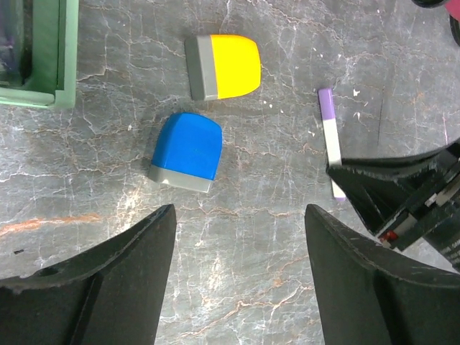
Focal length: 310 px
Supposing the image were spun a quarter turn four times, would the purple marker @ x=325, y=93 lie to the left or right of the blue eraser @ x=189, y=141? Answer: right
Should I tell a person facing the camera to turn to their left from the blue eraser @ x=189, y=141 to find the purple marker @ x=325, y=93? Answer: yes
